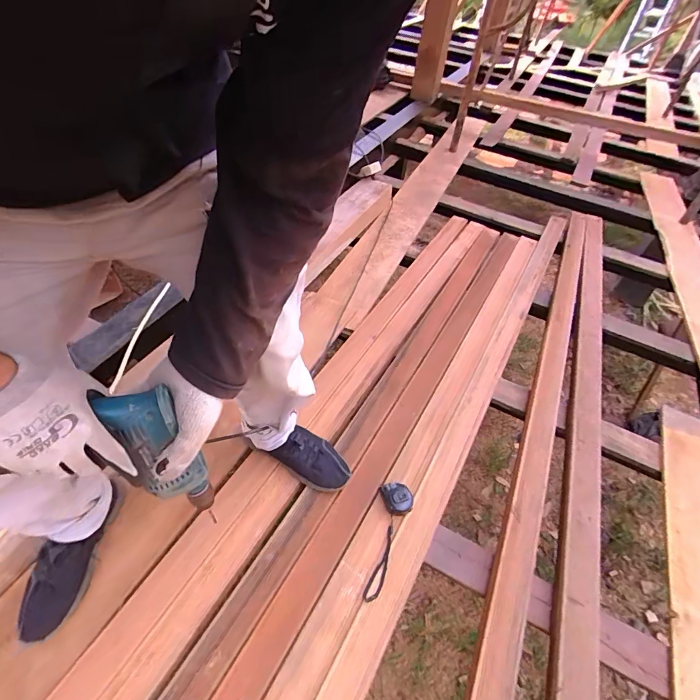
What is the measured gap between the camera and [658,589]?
5.624 feet

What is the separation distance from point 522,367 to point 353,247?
55.78 inches

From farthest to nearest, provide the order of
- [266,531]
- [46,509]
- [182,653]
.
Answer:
1. [266,531]
2. [182,653]
3. [46,509]

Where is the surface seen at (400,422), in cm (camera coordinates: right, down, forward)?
(13.6, 19.3, 106.5)

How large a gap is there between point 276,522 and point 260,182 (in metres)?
0.73

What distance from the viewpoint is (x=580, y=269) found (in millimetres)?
1652

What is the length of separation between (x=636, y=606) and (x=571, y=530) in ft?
4.06

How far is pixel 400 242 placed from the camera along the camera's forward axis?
66.92 inches

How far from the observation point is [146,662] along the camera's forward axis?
678mm

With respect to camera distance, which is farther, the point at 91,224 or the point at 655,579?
the point at 655,579

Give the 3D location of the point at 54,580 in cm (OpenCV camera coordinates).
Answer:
(-50.3, 39.2, 68.0)

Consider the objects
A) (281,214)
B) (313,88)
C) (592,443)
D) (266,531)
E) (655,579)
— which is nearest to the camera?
(313,88)

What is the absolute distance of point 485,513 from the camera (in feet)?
5.90

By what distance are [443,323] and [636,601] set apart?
1.50m

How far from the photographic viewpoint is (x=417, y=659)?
1427 mm

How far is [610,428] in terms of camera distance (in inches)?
46.62

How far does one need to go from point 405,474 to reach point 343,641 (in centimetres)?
34.7

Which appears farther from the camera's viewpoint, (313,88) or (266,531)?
(266,531)

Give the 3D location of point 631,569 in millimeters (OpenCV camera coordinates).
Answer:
(1246, 972, 1766)

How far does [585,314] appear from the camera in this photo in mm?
1475

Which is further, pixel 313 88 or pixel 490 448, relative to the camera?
pixel 490 448

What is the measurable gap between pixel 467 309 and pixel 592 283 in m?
0.53

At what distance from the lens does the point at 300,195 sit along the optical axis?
0.36m
